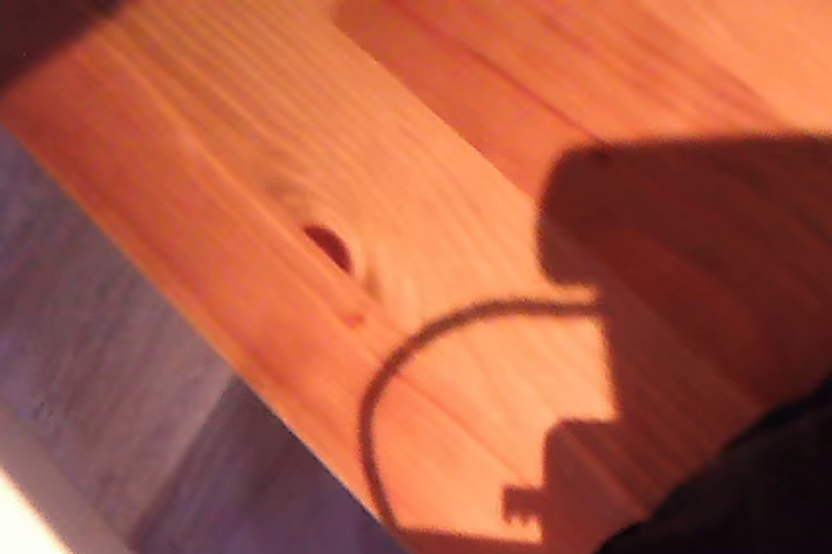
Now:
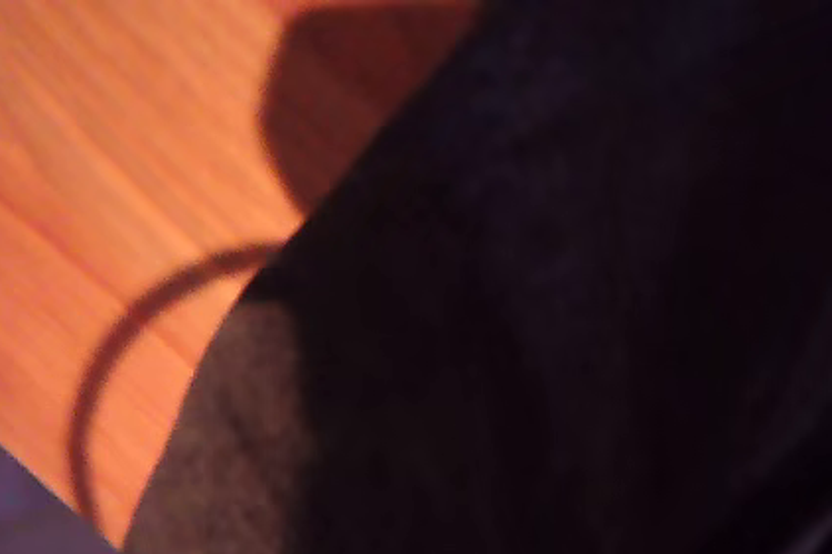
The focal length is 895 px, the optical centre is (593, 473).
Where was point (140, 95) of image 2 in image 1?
[590, 381]
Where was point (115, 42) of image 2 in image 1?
[575, 346]
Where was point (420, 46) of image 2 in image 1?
[792, 358]
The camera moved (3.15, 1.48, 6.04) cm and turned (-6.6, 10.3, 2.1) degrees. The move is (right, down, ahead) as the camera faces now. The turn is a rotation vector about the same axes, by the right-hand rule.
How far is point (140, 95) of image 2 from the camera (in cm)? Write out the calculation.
Same point in image 1: (590, 381)
Lens distortion: small
With the camera's turn undone = (590, 381) rotated by (6.6, -10.3, -2.1) degrees = (420, 275)
Shift in x = 420 - 140 = 280 px
Pixels from centre = 420 - 593 = -173 px
Depth = (focal length * move right - pixels from centre * move ahead) / shift = (895 * 3.15 - (-173) * 6.04) / 280 = (2819.25 - (-1044.92)) / 280 = 3864.17 / 280 = 13.8 cm
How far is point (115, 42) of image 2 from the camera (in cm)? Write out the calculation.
Same point in image 1: (575, 346)
Lens distortion: small
With the camera's turn undone = (575, 346) rotated by (6.6, -10.3, -2.1) degrees = (402, 238)
Shift in x = 402 - 115 = 287 px
Pixels from centre = 402 - 593 = -191 px
Depth = (focal length * move right - pixels from centre * move ahead) / shift = (895 * 3.15 - (-191) * 6.04) / 287 = (2819.25 - (-1153.64)) / 287 = 3972.89 / 287 = 13.8 cm
